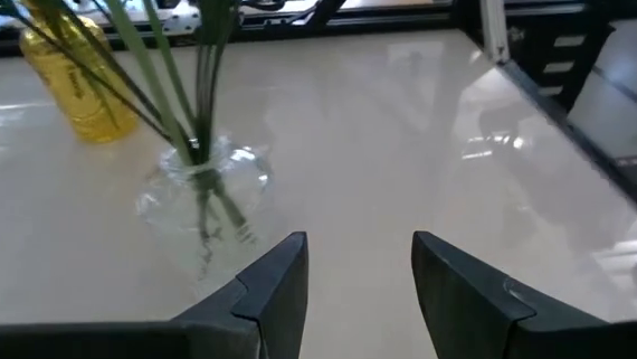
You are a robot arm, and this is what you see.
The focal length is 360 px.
**Question:** Work out which of the spot at column 58, row 292 and the spot at column 307, row 16 is closer to the camera.
**Answer:** The spot at column 58, row 292.

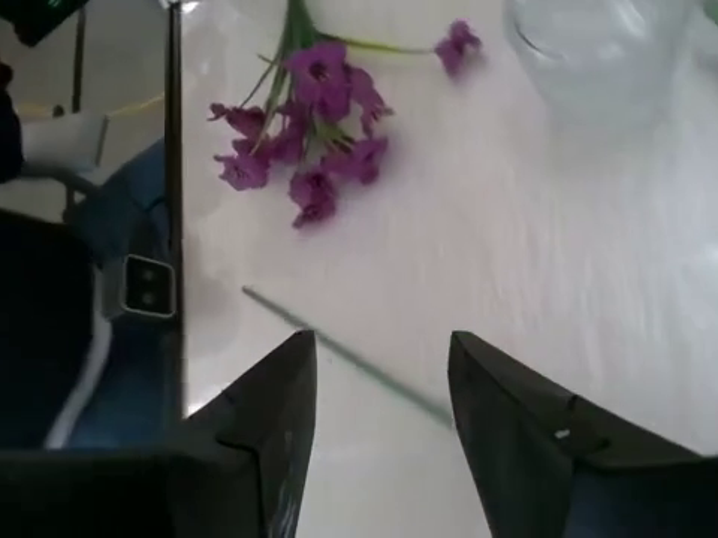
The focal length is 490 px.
**Question:** Work out which of the spot at column 195, row 422 and the spot at column 144, row 381 is closer to the camera.
**Answer:** The spot at column 195, row 422.

